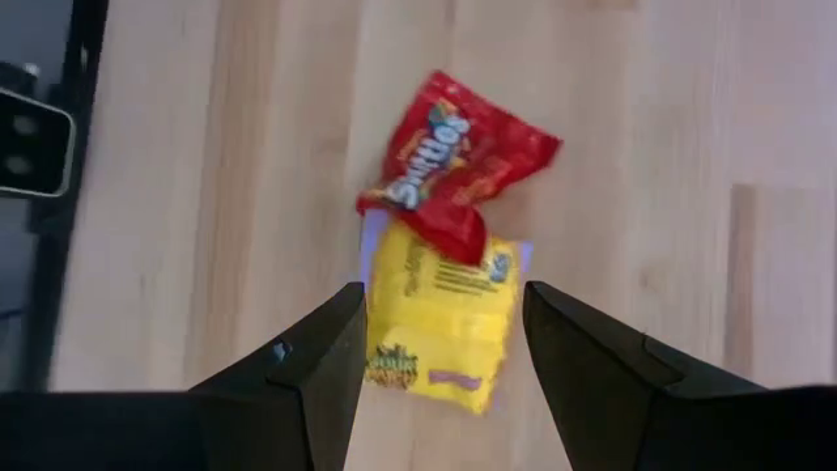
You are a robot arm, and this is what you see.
I need to point straight at the shiny red packet seen at <458, 162>. How much left/right, how much up/down?
8 mm to the right / 19 mm up
Along the approach axis only, how far from the fingertips to the shiny red packet seen at <458, 162>?
91 mm
How far must the arm move sideways so the gripper is aligned with the yellow packet seen at <438, 314>?
1 mm to the left
What vertical correction in the tool frame aligns the tool tip with the yellow packet seen at <438, 314>?
40 mm down
How far away along the pointing direction is the yellow packet seen at <438, 314> from the gripper fingertips?
61 mm
